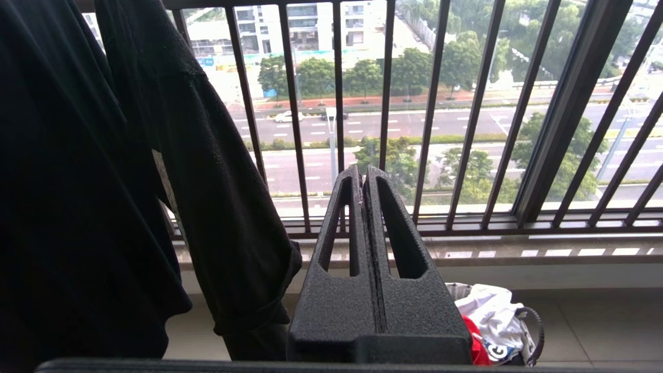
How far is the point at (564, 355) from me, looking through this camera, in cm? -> 113.8 cm.
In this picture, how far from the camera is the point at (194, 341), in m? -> 1.243 m.
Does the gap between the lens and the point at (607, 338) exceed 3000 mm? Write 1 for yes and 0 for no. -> 0
